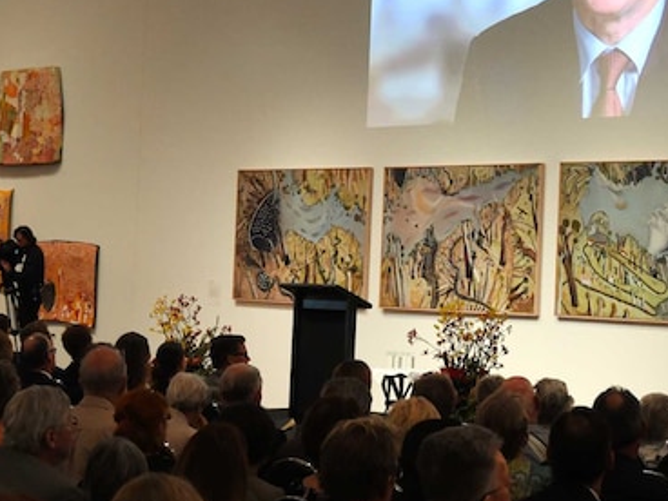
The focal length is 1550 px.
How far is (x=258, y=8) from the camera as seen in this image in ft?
47.1

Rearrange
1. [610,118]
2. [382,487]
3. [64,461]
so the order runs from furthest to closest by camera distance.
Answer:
[610,118], [64,461], [382,487]

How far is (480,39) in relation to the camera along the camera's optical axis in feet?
41.2

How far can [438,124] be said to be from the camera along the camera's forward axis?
12841 mm

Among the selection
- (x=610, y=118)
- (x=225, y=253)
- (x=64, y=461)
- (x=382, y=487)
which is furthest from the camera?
(x=225, y=253)

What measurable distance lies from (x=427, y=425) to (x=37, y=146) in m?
11.6

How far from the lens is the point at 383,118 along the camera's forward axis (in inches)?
522

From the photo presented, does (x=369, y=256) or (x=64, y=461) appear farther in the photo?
(x=369, y=256)

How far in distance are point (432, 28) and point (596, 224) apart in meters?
2.36

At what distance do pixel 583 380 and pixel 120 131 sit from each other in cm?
601

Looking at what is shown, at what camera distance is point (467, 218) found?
1250cm

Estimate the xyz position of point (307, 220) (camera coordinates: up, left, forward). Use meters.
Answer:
(0.27, 0.23, 13.74)

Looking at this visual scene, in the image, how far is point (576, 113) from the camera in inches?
470

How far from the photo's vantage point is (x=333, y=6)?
13.7 metres

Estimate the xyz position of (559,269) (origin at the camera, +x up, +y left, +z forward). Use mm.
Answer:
(-144, -1727, 11910)

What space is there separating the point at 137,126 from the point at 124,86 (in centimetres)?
48

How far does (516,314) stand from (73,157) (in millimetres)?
5899

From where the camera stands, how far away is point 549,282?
1201 centimetres

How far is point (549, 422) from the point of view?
754cm

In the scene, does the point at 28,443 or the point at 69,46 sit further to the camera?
the point at 69,46

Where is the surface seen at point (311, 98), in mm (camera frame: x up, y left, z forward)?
(1359, 204, 13852)

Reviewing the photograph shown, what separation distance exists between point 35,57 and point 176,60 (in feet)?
7.41

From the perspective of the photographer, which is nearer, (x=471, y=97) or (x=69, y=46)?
(x=471, y=97)
